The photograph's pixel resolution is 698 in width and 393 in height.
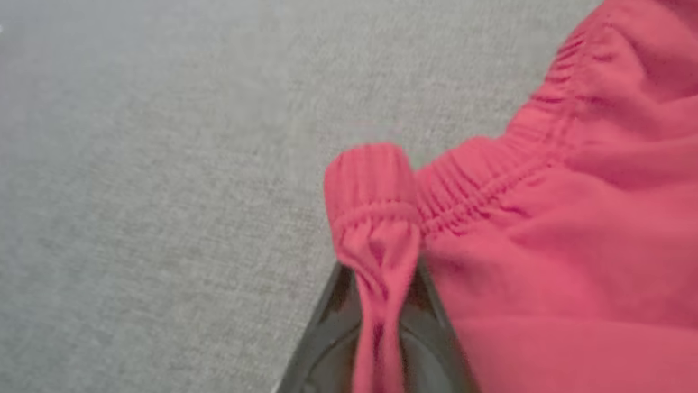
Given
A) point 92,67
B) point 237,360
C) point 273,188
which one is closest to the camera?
point 237,360

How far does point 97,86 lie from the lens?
0.676ft

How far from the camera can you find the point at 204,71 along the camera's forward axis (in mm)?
192

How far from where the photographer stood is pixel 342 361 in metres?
0.07

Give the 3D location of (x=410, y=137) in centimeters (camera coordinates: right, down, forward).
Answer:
(1.9, -1.8, 13.6)

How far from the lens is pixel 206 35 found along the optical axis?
0.21 meters

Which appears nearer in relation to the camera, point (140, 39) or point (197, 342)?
point (197, 342)

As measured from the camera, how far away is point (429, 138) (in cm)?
13.4

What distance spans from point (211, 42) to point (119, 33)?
68 millimetres

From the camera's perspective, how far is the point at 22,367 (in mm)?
121

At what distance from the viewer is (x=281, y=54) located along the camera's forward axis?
18.7 centimetres

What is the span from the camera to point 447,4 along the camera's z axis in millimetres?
186

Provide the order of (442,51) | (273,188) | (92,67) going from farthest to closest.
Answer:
1. (92,67)
2. (442,51)
3. (273,188)

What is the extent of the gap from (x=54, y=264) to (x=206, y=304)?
0.06 meters

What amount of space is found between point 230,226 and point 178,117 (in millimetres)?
65

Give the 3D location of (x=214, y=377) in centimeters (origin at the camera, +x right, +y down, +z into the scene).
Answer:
(-3.2, 4.3, 10.5)

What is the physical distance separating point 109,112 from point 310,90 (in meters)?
0.09

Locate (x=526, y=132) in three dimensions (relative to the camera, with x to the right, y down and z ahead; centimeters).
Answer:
(4.9, -1.8, 12.2)

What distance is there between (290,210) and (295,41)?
9.3 cm

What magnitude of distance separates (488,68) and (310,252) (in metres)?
0.09

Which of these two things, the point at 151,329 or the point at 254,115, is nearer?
the point at 151,329

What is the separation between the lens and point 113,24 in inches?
9.94
